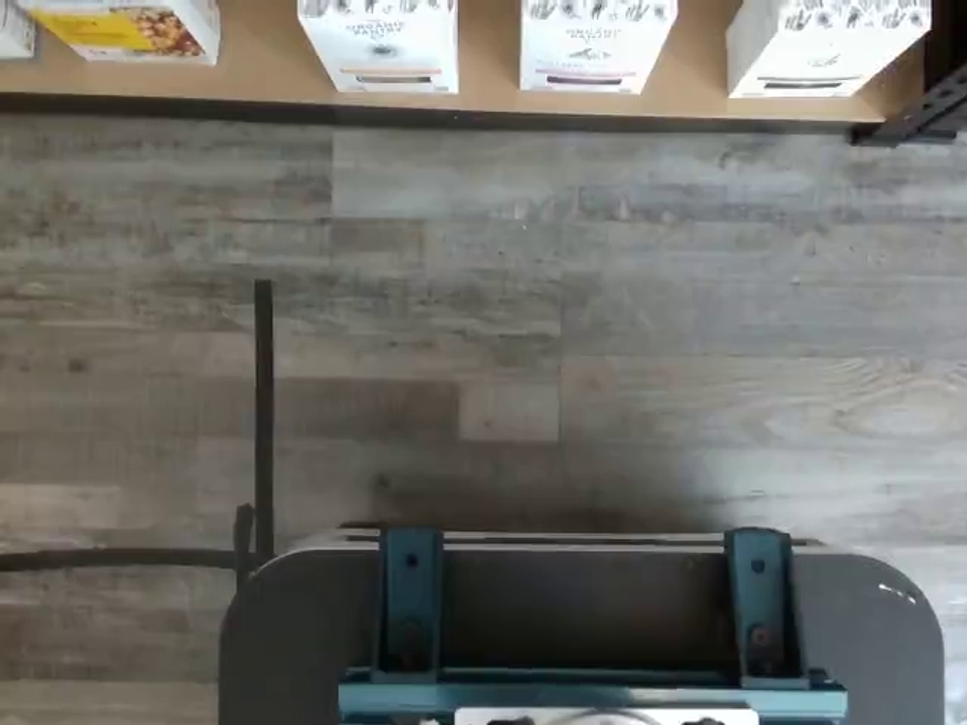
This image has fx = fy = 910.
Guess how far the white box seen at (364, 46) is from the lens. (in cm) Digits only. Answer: 78.0
